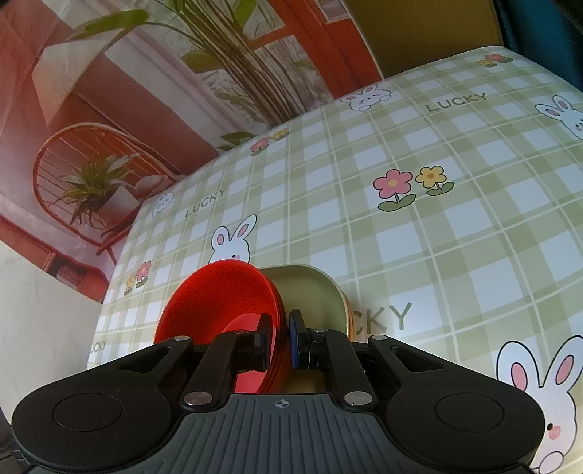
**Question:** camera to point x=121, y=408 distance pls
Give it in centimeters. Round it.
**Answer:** 5

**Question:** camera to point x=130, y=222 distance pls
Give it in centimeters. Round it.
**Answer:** 76

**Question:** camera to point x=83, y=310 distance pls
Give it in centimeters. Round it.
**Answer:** 103

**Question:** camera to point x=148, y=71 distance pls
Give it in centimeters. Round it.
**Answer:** 40

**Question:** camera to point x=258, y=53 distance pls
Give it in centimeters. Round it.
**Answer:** 40

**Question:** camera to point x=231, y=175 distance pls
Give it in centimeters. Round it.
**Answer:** 46

